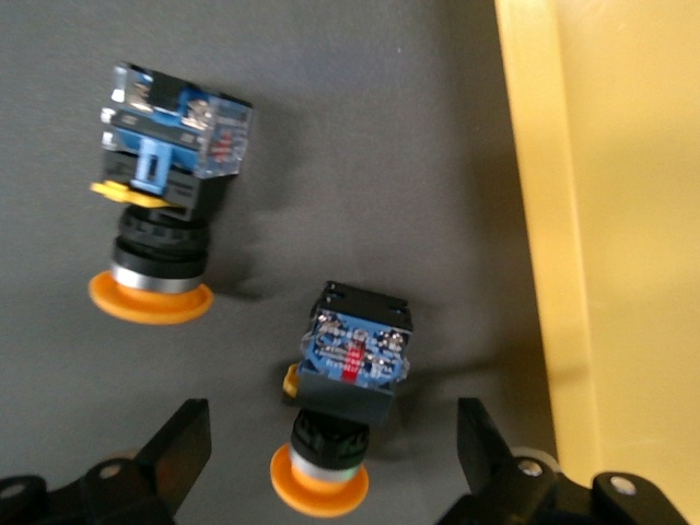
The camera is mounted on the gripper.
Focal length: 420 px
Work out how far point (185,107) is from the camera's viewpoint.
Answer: ~0.12 meters
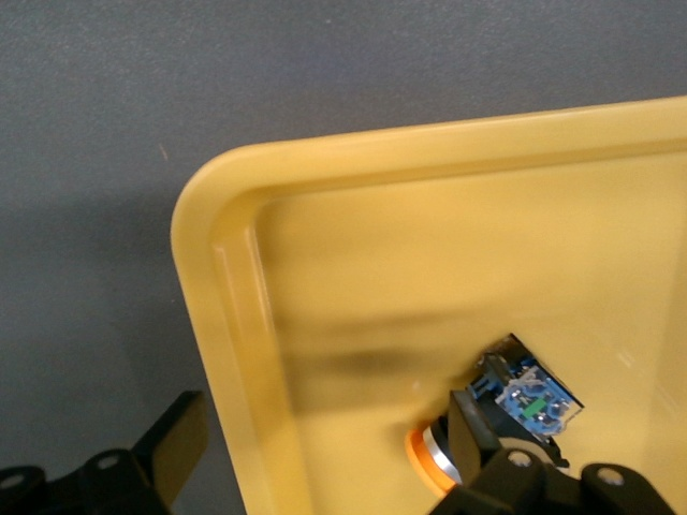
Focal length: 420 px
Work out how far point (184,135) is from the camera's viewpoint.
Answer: ~0.17 meters
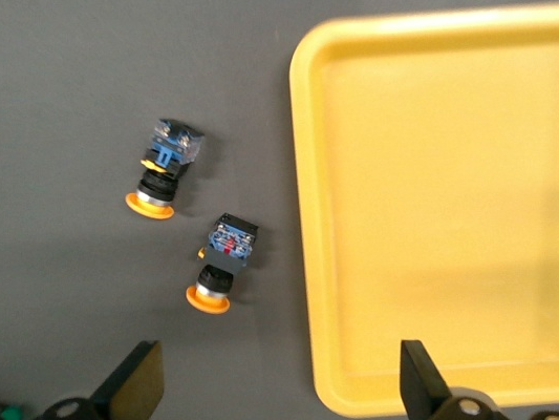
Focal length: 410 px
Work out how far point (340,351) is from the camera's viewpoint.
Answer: ~0.38 meters
